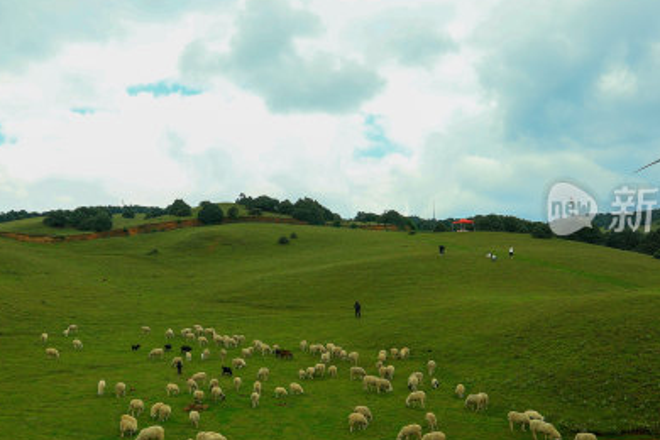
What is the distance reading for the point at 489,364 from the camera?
38.0 meters

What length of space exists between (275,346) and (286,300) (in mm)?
21406

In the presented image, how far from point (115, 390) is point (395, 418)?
51.7 feet

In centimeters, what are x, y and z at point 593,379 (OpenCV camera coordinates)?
(1383, 875, 3267)

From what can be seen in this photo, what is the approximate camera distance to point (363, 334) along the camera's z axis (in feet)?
161

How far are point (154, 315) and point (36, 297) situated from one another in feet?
45.4

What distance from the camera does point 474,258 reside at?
79428 mm

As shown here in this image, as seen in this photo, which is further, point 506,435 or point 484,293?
point 484,293

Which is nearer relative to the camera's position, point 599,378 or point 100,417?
point 100,417

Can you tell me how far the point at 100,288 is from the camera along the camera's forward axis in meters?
67.8

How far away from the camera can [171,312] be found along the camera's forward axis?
58439mm

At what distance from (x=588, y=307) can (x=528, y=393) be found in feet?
45.4

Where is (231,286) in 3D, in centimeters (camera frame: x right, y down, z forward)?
(-1427, 938, 7429)

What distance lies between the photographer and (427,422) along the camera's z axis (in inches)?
1121

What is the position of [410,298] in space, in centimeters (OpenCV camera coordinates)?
(817, 885, 6313)

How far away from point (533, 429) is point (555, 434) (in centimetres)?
95

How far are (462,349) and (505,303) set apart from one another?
42.2 ft

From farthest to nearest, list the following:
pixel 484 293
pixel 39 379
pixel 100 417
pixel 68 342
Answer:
1. pixel 484 293
2. pixel 68 342
3. pixel 39 379
4. pixel 100 417

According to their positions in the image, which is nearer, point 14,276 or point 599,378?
point 599,378

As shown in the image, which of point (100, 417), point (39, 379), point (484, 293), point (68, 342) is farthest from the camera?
point (484, 293)

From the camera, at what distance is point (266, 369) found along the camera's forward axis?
35.1 meters

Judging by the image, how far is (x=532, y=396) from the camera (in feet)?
106

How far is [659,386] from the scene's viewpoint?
102ft
